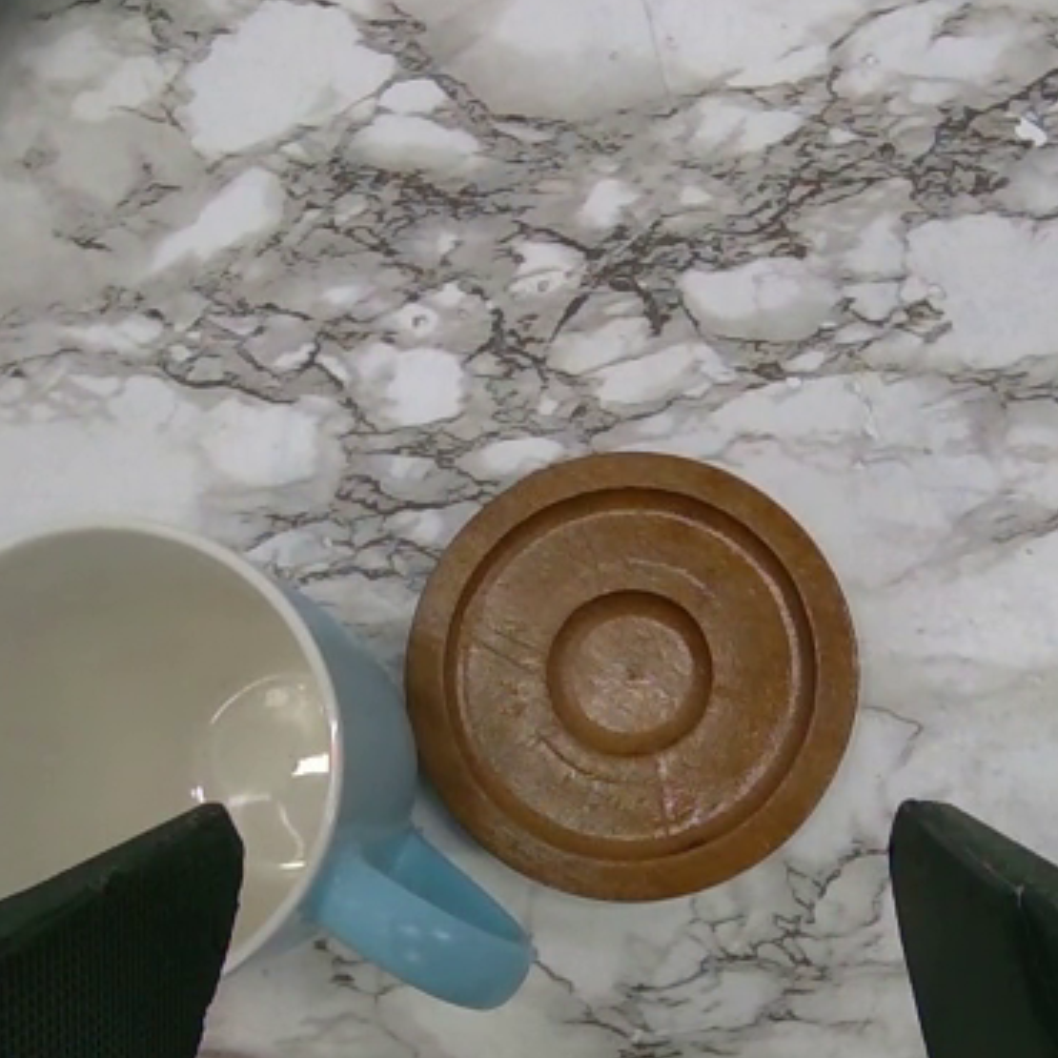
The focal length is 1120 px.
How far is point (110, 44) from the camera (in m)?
0.307
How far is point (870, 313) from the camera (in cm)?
28.7
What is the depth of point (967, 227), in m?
0.288
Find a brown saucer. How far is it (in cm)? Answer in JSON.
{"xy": [630, 659], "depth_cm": 27.6}
